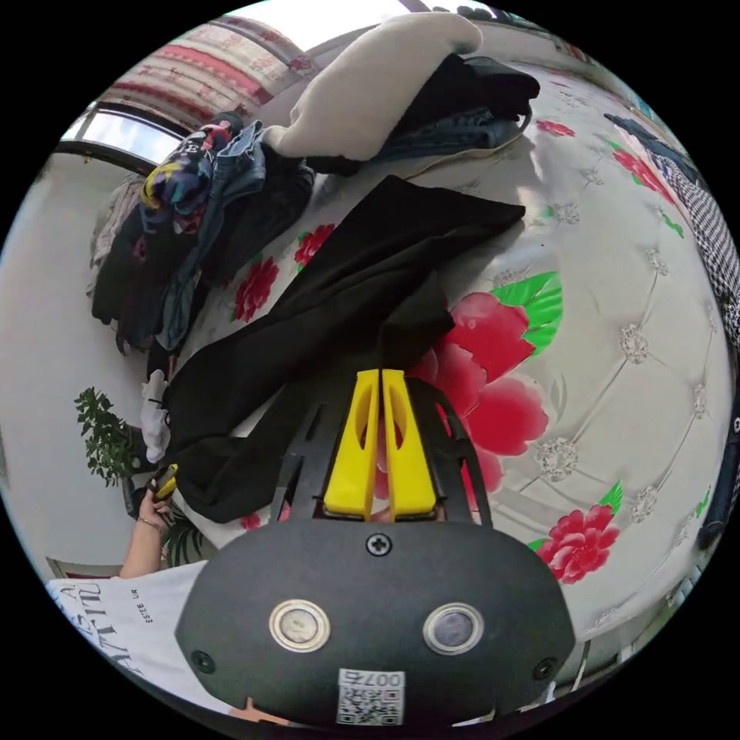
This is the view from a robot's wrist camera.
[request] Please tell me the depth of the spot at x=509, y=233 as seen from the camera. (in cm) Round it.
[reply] 14 cm or so.
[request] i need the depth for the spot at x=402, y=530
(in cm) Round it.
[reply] Roughly 5 cm from the viewpoint.
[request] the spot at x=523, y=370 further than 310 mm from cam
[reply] no
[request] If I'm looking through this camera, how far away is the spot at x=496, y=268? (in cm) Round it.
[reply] About 14 cm.
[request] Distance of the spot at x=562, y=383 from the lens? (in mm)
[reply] About 112 mm from the camera.
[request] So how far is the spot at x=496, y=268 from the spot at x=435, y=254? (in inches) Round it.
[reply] Roughly 2 in.
